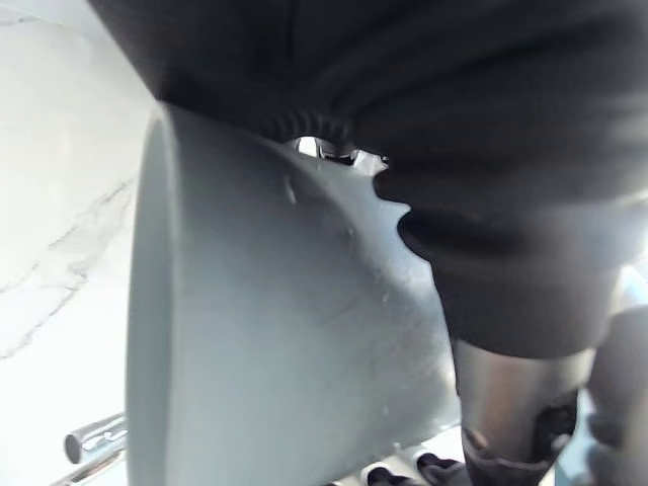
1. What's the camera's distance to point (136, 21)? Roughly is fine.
Approximately 60 millimeters.
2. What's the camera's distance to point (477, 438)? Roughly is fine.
Approximately 79 millimeters.
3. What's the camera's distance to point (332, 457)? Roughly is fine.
Approximately 79 millimeters.
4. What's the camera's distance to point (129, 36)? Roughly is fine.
Approximately 65 millimeters.
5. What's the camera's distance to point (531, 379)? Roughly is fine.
Approximately 68 millimeters.
